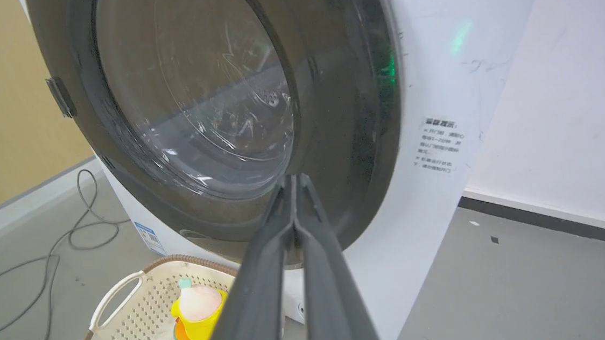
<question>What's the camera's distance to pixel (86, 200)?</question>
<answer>Depth: 90.1 centimeters.</answer>
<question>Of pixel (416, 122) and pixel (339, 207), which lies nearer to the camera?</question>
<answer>Should be pixel (416, 122).</answer>
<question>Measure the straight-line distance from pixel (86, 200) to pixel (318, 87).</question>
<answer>Around 106.8 centimeters, point to point.</answer>
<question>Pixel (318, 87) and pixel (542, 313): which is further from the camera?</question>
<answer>It's pixel (542, 313).</answer>
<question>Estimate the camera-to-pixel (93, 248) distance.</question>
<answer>I'd say 72.4 centimeters.</answer>
